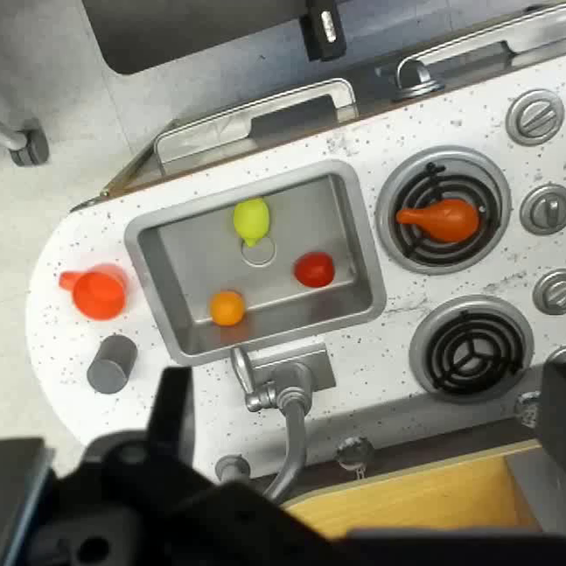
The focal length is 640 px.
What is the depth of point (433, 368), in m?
0.718
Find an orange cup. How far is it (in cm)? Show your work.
Position in the image: (97, 285)
Edges: (72, 298), (126, 287)
Span in pixels = √((126 - 72)² + (298 - 287)²) = 55 px
Real span ≈ 5.6 cm
Distance = focal length × real span / span in pixels = 640 × 5.6 / 55 = 65.2 cm
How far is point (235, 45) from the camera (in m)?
1.115
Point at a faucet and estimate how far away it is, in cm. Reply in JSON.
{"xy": [283, 394], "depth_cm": 66.7}
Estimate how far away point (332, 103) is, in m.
0.736
